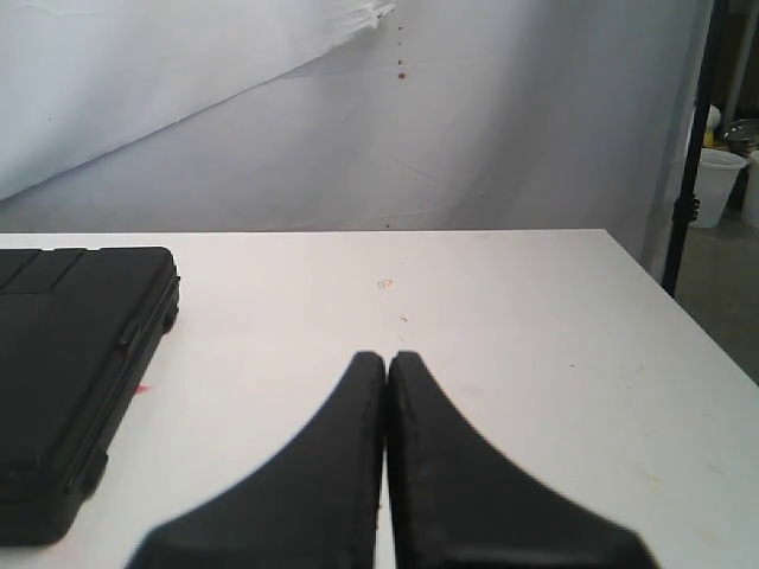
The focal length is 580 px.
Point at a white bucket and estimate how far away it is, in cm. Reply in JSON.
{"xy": [720, 166], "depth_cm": 258.6}
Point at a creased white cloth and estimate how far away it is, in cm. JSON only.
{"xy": [99, 74], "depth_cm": 86.4}
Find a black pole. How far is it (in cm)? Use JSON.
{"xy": [686, 204], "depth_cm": 96.1}
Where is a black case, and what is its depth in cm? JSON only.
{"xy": [85, 314], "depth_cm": 42.6}
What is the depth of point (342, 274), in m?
0.61
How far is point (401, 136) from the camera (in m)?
0.95
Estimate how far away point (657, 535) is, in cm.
33.4
